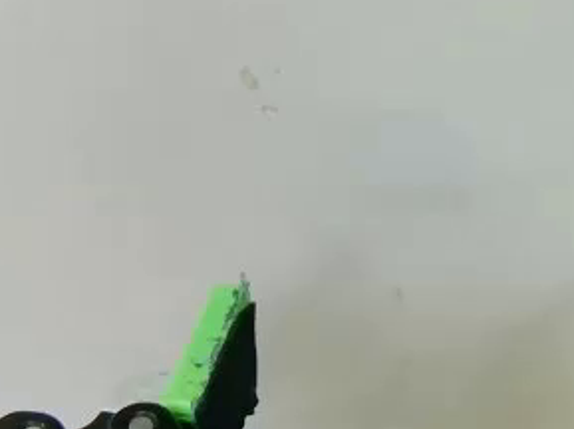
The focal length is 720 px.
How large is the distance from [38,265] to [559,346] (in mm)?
204

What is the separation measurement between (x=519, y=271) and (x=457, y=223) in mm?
26

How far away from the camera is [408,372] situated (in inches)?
9.49

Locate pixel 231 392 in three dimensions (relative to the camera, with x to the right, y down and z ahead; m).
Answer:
(-0.010, 0.031, 0.125)

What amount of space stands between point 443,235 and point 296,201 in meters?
0.053

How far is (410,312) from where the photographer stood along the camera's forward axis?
241mm

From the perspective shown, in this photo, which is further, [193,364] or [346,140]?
[346,140]

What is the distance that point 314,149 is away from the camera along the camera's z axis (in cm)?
25.1

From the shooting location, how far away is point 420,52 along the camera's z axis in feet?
0.782

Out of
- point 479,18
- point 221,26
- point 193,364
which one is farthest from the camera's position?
point 221,26

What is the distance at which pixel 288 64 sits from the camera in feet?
0.831

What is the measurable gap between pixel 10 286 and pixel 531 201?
212 millimetres

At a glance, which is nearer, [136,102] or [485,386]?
[485,386]

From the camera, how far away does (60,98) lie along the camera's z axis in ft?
0.934

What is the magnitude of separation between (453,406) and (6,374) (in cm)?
18.8

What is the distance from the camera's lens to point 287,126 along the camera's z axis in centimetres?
25.4

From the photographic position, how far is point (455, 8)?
0.234m

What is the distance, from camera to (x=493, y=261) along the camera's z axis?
0.759ft

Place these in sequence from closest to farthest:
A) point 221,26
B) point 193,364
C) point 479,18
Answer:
1. point 193,364
2. point 479,18
3. point 221,26

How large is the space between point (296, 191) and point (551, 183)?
8.7 cm

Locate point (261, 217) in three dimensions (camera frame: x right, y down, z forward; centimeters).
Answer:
(-0.9, 0.1, 25.7)

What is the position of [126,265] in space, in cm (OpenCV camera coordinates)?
(-6.2, 2.0, 27.5)

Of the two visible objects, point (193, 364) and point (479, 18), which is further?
point (479, 18)
